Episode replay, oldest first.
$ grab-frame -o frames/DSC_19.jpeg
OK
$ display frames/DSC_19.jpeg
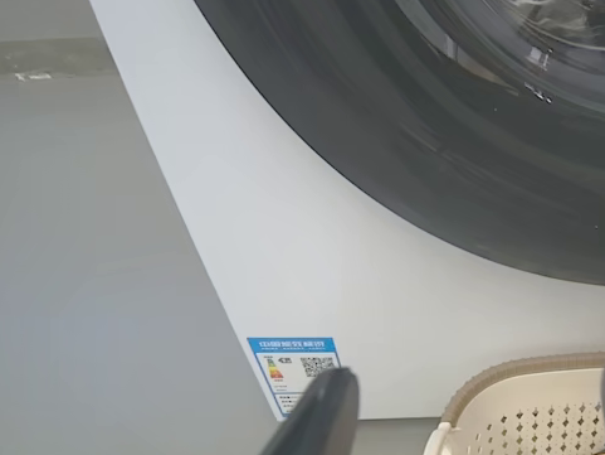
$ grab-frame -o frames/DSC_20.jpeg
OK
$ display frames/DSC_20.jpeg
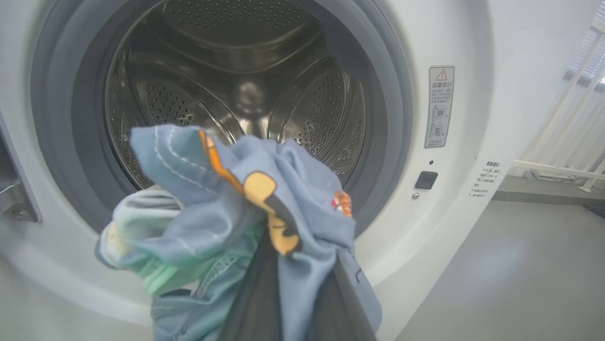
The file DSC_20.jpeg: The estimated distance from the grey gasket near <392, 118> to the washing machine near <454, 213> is 149 millimetres.
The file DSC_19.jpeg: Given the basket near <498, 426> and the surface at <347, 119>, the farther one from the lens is the basket near <498, 426>.
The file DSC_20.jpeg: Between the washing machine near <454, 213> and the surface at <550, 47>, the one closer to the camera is the surface at <550, 47>.
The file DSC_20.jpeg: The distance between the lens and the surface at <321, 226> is 81 millimetres.
